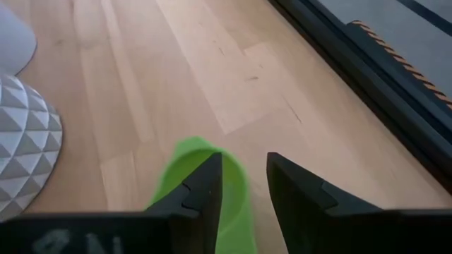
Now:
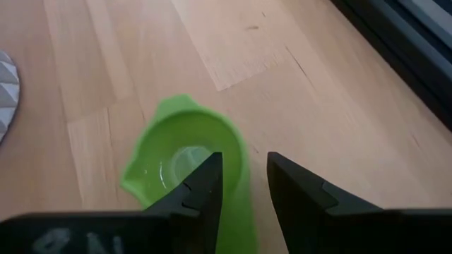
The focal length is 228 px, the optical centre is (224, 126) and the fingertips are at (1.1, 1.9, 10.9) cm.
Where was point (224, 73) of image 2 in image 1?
[230, 118]
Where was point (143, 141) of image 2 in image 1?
[163, 179]
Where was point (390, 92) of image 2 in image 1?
[372, 134]
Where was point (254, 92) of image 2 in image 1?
[255, 135]
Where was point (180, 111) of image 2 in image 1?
[195, 150]
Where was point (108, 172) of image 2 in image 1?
[134, 205]
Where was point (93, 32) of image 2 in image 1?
[121, 85]
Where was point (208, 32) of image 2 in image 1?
[216, 83]
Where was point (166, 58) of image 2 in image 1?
[181, 107]
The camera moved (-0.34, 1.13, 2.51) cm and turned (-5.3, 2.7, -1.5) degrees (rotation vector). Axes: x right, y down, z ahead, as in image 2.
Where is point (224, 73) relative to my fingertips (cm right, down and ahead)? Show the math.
Same point in image 1: (230, 118)
Lens distortion: small
With the camera's turn undone = (230, 118) rotated by (5.3, -2.7, 1.5) degrees = (220, 97)
Shift in y = 97 − 73 = 24 px
Pixels from centre = 97 − 126 = -29 px
Depth = (focal length × move down − pixels from centre × move ahead) ÷ shift = (228 × 1.13 − (-29) × 2.51) ÷ 24 = (257.64 − (-72.79)) ÷ 24 = 330.43 ÷ 24 = 13.8 cm
Right of the camera = (x − centre x) × depth ÷ focal length = (224 − 224) × 13.8 ÷ 228 = 0.0 cm
Down from the camera = (y − centre y) × depth ÷ focal length = (73 − 126) × 13.8 ÷ 228 = -3.2 cm
Offset = (right, down, depth) − fingertips = (0.0, -3.2, 13.8) − (1.1, 1.9, 10.9) = (-1.1, -5.1, 2.9) cm
Between the fingers? no
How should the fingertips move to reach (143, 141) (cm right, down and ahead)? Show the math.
Same point in image 1: (163, 179)
Lens distortion: small
With the camera's turn undone = (163, 179) rotated by (5.3, -2.7, 1.5) degrees = (151, 156)
Shift in y = 156 − 141 = 15 px
Pixels from centre = 156 − 126 = 30 px
Depth = (focal length × move down − pixels from centre × move ahead) ÷ shift = (228 × 1.13 − 30 × 2.51) ÷ 15 = (257.64 − 75.3) ÷ 15 = 182.34 ÷ 15 = 12.2 cm
Right of the camera = (x − centre x) × depth ÷ focal length = (143 − 224) × 12.2 ÷ 228 = -4.3 cm
Down from the camera = (y − centre y) × depth ÷ focal length = (141 − 126) × 12.2 ÷ 228 = 0.8 cm
Offset = (right, down, depth) − fingertips = (-4.3, 0.8, 12.2) − (1.1, 1.9, 10.9) = (-5.4, -1.1, 1.3) cm
Between the fingers? no
